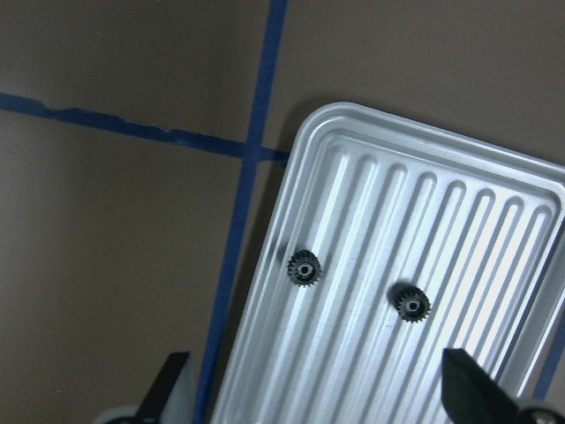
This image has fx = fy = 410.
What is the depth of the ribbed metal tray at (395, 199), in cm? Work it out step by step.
Real size ≈ 20.1 cm
Edge pixels: (261, 256), (546, 340)
Apparent size = √((546 − 261)² + (340 − 256)²) = 297 px
Distance from the camera = focal length × real size ÷ apparent size = 410 × 20.1 ÷ 297 = 27.7 cm
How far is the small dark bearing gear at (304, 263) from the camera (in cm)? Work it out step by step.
Real size ≈ 2.2 cm
Edge pixels: (304, 250), (304, 285)
Apparent size = 285 − 250 = 35 px
Distance from the camera = focal length × real size ÷ apparent size = 410 × 2.2 ÷ 35 = 25.8 cm
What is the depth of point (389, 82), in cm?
25.0
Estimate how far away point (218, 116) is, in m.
0.253
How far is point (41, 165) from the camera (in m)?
0.258
